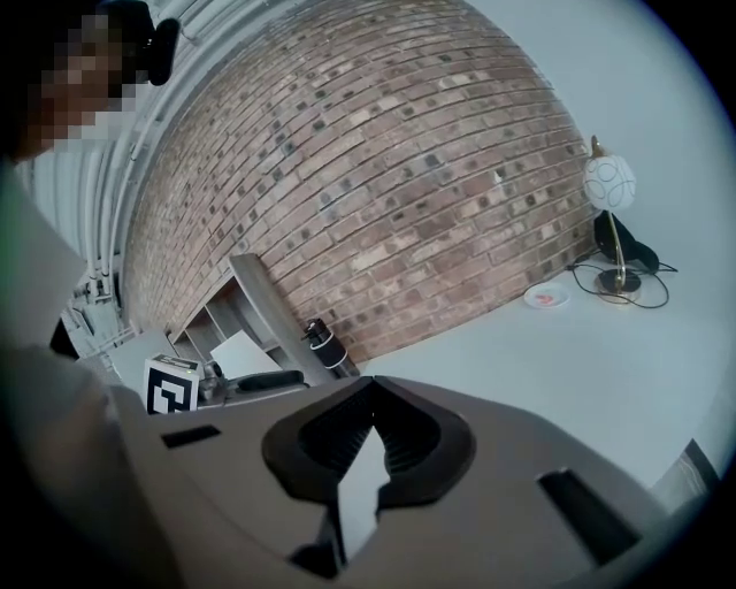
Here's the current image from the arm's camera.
> Pick the farther one: the spot at pixel 225,272 or the spot at pixel 274,320.
Of the two, the spot at pixel 225,272 and the spot at pixel 274,320, the farther is the spot at pixel 225,272.
> I'd like to know the distance between the spot at pixel 225,272 and the spot at pixel 225,287.
The segment joining the spot at pixel 225,272 and the spot at pixel 225,287 has a length of 16.9 centimetres.
> For this image, is the spot at pixel 349,213 less than 30 centimetres away from the camera?
No
> the spot at pixel 240,252 vs the spot at pixel 505,328, which is further away
Of the spot at pixel 240,252 and the spot at pixel 505,328, the more distant from the viewpoint is the spot at pixel 240,252.
> Find the depth of the spot at pixel 225,287.
The spot at pixel 225,287 is at a depth of 52.2 centimetres.
